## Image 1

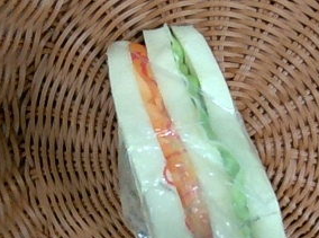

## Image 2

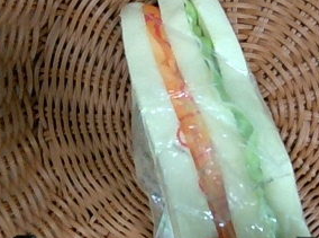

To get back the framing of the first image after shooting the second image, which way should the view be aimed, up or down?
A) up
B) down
A)
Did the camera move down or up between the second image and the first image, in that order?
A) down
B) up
B)
